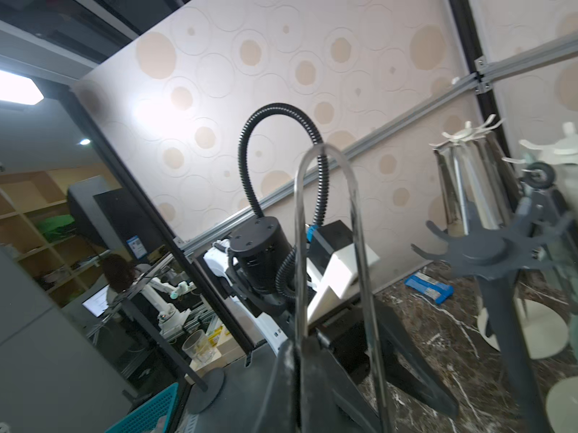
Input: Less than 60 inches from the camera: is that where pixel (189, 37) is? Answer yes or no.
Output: Yes
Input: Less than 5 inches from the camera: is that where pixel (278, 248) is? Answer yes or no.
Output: No
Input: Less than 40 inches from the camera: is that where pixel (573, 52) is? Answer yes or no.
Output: Yes
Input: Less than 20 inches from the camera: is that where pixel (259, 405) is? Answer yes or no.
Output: No
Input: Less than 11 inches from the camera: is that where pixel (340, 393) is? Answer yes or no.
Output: Yes
